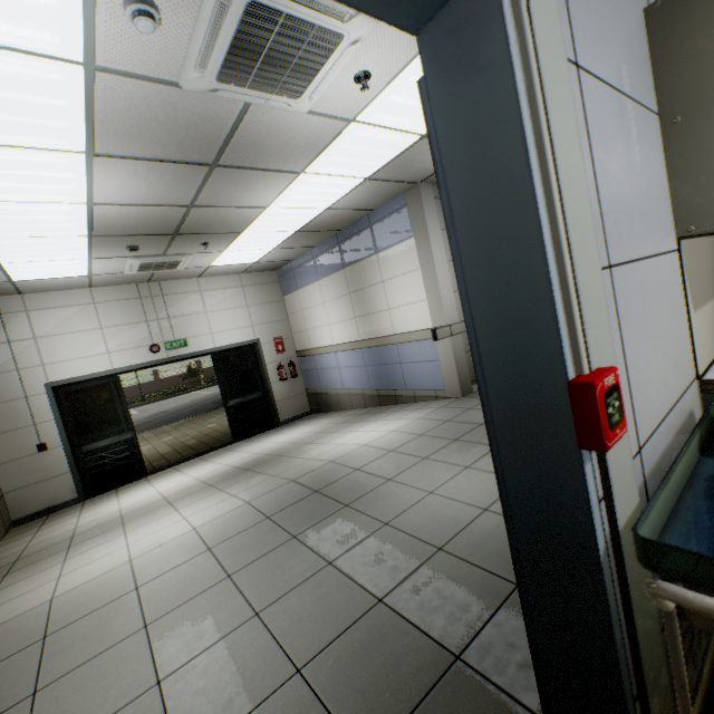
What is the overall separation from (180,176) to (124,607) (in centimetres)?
367

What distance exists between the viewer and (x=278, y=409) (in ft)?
29.7

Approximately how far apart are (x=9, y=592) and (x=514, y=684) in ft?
13.0

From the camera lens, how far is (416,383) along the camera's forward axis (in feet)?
20.6

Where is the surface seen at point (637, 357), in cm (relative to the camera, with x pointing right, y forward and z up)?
(78, 99, 0)

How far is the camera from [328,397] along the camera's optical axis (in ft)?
28.6

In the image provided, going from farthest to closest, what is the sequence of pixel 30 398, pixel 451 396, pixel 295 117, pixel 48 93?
1. pixel 30 398
2. pixel 451 396
3. pixel 295 117
4. pixel 48 93

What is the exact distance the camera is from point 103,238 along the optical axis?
4668 mm

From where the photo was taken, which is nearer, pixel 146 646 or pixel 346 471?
pixel 146 646

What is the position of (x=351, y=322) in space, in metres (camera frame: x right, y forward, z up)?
(-0.10, 7.33, 0.70)

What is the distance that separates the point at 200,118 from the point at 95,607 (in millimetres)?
3605

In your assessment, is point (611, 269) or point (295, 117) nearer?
point (611, 269)

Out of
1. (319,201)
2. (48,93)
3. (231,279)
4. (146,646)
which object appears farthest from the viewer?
(231,279)

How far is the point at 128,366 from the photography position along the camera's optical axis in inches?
283

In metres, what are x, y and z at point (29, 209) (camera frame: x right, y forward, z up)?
(-3.25, 3.55, 1.47)

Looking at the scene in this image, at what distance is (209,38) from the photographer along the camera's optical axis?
2059 mm

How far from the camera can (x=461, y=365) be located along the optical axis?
219 inches

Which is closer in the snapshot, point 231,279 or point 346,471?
point 346,471

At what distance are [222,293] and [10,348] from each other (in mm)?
3851

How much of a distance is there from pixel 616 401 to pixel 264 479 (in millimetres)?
4050

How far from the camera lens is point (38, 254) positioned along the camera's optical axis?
4.73 meters

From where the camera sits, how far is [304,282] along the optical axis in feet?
27.6

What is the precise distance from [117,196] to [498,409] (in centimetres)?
438
